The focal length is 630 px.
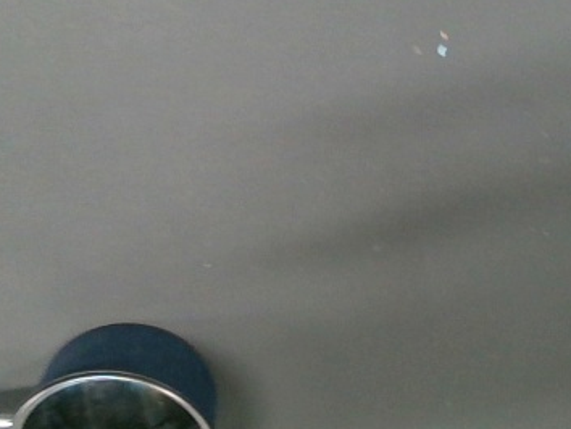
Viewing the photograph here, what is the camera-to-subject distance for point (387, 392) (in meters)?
0.581

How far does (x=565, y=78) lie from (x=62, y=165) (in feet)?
1.303

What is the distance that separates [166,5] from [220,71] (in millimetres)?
58

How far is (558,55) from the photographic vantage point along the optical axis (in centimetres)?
48.1

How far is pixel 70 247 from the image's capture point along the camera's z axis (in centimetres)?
52.0

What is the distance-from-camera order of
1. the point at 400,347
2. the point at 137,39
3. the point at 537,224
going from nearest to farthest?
the point at 137,39 → the point at 537,224 → the point at 400,347

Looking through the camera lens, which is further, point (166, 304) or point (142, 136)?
point (166, 304)

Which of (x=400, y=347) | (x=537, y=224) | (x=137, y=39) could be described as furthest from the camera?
(x=400, y=347)

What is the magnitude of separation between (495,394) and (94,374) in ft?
1.221

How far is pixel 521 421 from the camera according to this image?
599 mm

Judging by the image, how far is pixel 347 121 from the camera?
493mm

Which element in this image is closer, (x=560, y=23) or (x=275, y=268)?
(x=560, y=23)

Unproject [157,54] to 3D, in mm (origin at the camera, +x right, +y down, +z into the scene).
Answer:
(-94, -116, 471)

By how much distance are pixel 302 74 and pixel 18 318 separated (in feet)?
1.041

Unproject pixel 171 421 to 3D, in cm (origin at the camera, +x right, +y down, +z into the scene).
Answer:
(-9.3, 17.0, 50.2)

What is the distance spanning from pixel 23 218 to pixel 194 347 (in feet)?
0.590

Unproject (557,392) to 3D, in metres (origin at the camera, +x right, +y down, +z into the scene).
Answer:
(0.265, 0.174, 0.588)

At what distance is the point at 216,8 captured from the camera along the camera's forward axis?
0.462 meters

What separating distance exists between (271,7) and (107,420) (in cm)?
34.1

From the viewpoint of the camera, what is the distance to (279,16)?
465 mm

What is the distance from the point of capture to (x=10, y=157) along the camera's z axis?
0.492 m

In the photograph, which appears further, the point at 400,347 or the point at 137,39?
the point at 400,347

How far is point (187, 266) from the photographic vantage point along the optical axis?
53.0 cm
